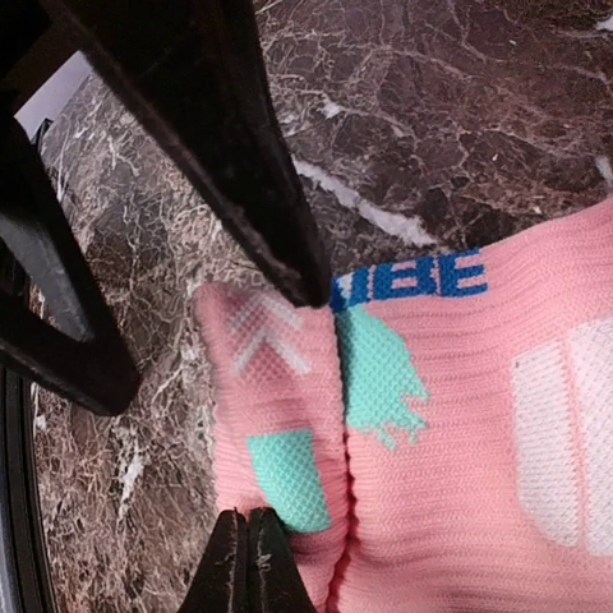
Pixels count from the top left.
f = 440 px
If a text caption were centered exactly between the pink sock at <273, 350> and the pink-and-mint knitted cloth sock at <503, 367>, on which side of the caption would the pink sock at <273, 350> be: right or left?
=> left
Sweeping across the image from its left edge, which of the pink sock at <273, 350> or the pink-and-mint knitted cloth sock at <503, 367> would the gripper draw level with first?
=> the pink sock
